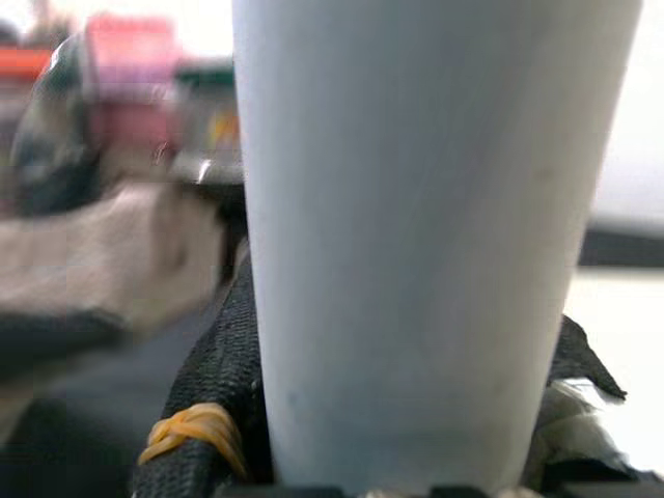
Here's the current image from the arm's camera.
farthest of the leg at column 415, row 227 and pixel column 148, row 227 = pixel column 148, row 227
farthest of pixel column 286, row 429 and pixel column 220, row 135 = pixel column 220, row 135
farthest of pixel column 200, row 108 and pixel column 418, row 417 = pixel column 200, row 108
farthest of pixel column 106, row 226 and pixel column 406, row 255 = pixel column 106, row 226
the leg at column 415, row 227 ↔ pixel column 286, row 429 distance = 3.8cm
